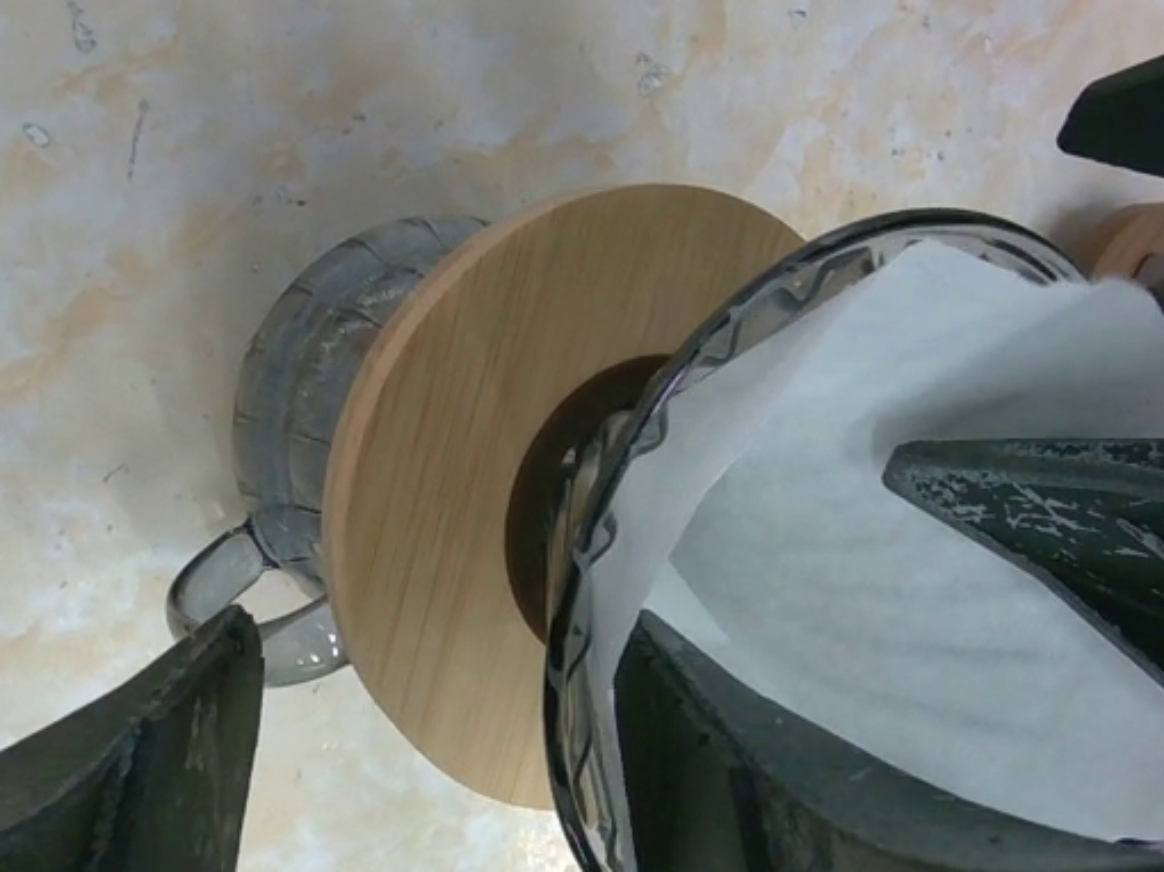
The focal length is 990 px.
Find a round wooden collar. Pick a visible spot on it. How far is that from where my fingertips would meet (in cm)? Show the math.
Where the fingertips would meet: pixel (436, 635), depth ~ 14.9 cm
Round wooden collar: pixel (585, 284), depth ~ 16.6 cm
Ahead = object depth - fingertip depth = 16.6 - 14.9 = 1.7 cm
Right of the fingertips ~ 2.5 cm
Down from the fingertips ~ -5.7 cm
Distance = sqrt(ahead**2 + right**2 + down**2) = sqrt(1.7**2 + 2.5**2 + (-5.7)**2) = 6.5 cm
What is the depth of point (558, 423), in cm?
17.1
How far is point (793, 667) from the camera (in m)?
0.16
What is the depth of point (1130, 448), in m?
0.13
